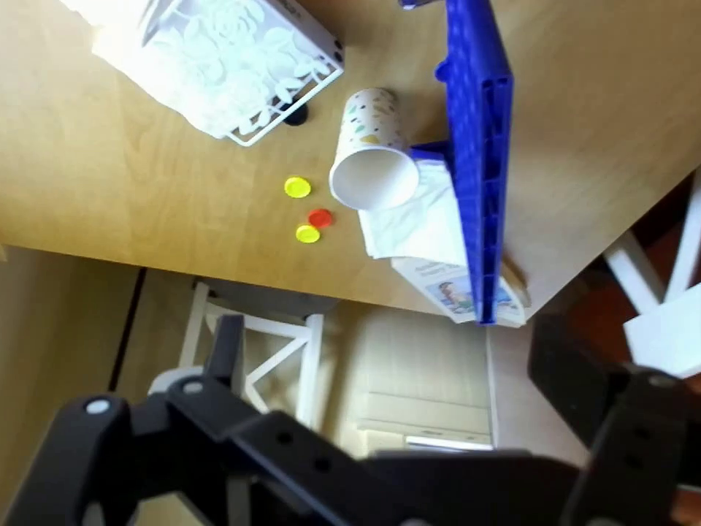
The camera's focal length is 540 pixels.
Query: Okay, and how long is the speckled paper cup?
(A) 2 inches
(B) 5 inches
Result: (B) 5 inches
Query: Ignore everything else; how wide is the speckled paper cup?
(A) 5 inches
(B) 3 inches
Result: (B) 3 inches
Query: Could you check which is nearer to the camera, the speckled paper cup or the red disc?
(A) the speckled paper cup
(B) the red disc
Result: (A) the speckled paper cup
